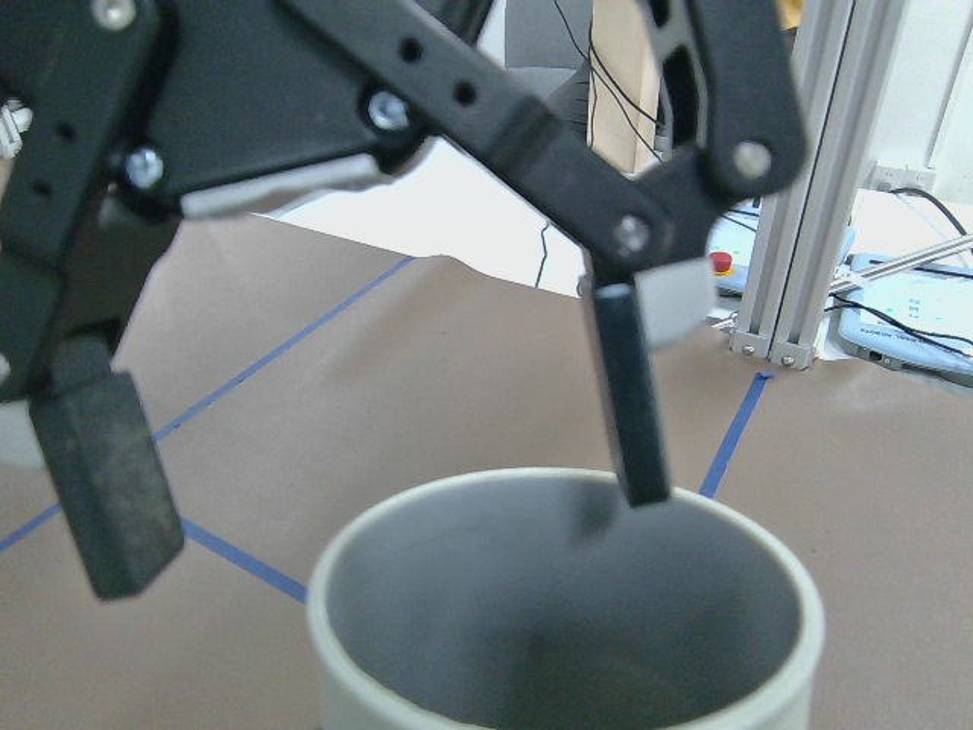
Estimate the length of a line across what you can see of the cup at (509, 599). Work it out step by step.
Actual span ≈ 8.9 cm
Opposite edges: (309, 599), (818, 599)
Span in the image = 818 - 309 = 509 px
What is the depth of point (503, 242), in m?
1.047
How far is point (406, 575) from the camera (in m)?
0.152
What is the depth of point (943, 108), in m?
2.051
